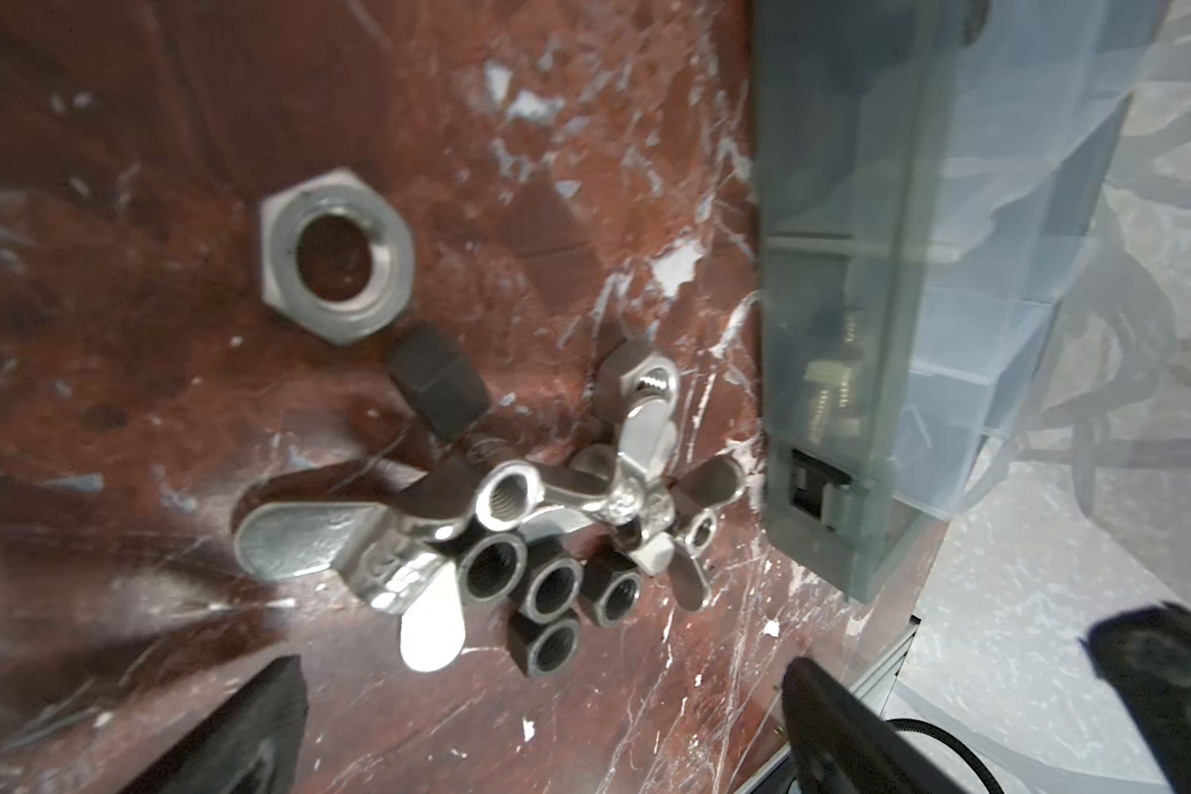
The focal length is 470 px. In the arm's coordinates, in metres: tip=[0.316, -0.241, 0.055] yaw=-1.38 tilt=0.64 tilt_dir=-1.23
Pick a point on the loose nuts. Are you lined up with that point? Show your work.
Loose nuts: pixel (512, 544)
Spot straight below the gripper: (468, 597)
Gap right in the picture ≈ 0.013 m
Gap up in the picture ≈ 0.010 m
Picture right, in the arm's axes = (cos(yaw), sin(yaw)) = (cos(-1.38), sin(-1.38)) = (0.190, -0.982)
Picture up, in the arm's axes = (-sin(yaw), cos(yaw)) = (0.982, 0.190)
Move = gap right × picture right + gap up × picture up = 0.013 × (0.190, -0.982) + 0.010 × (0.982, 0.190) = (0.012, -0.011) m
Goal = tip + move = (0.316, -0.241) + (0.012, -0.011) = (0.328, -0.252) m
Distance to move = √(0.012² + (-0.011)²) = 0.016 m
Lined up (within 0.02 m)? 0.016 < 0.02, so yes
